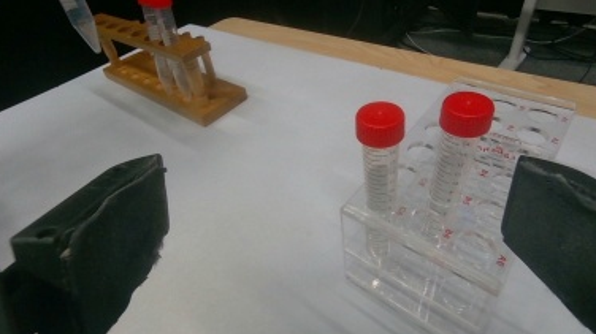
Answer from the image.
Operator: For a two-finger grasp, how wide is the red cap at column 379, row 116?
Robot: 1.9 cm
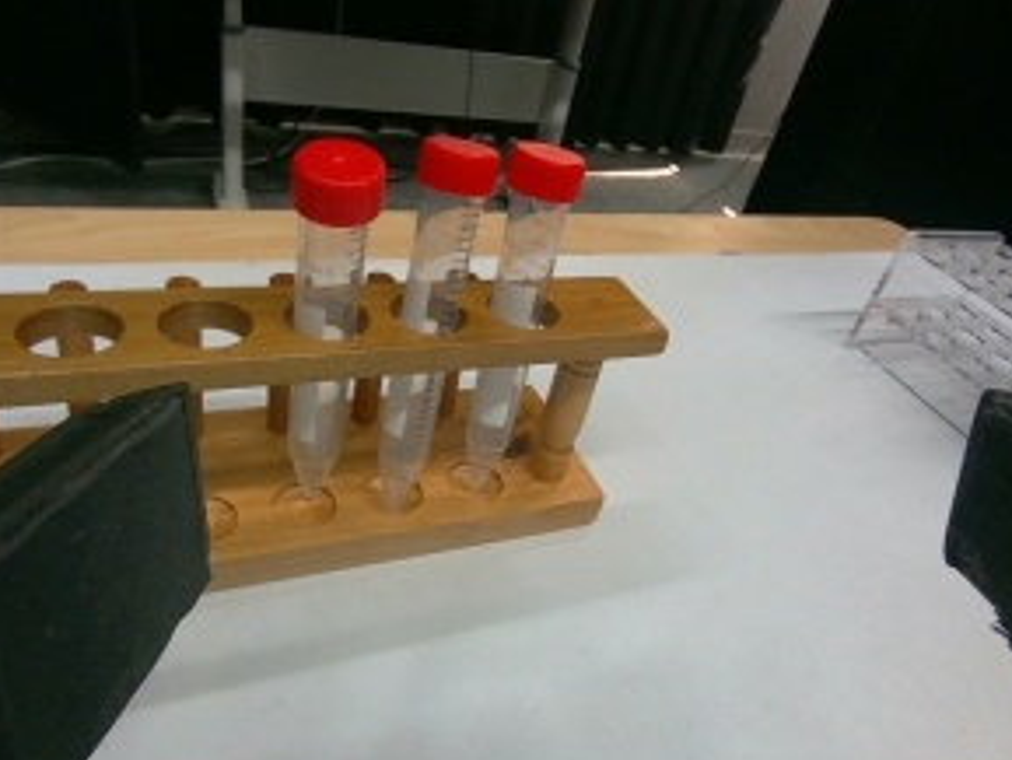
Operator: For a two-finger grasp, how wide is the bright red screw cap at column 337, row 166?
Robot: 2.0 cm
